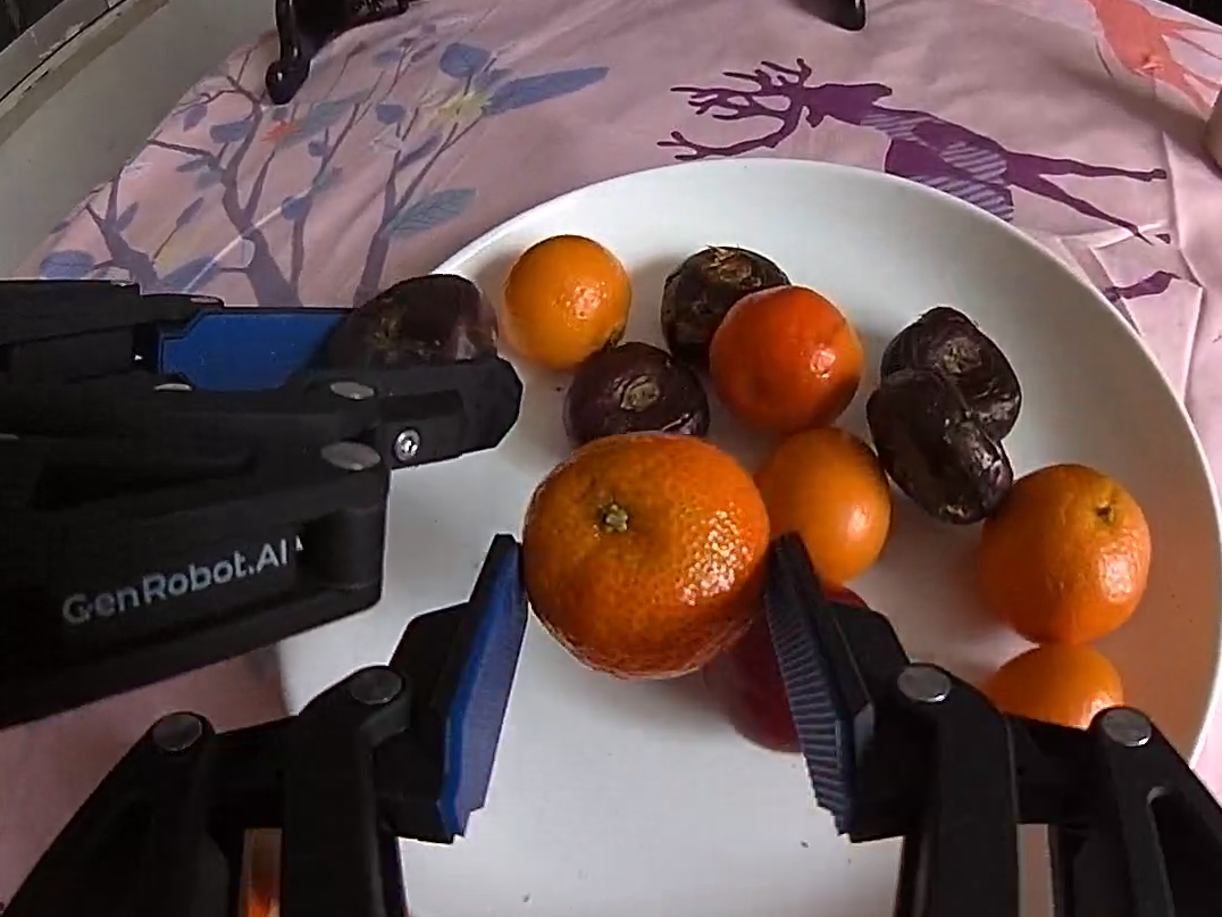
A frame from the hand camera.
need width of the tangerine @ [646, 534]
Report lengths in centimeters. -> 3.9 cm
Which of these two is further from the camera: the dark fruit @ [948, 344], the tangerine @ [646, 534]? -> The dark fruit
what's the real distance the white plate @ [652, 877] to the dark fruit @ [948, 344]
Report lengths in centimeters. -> 16.3 cm
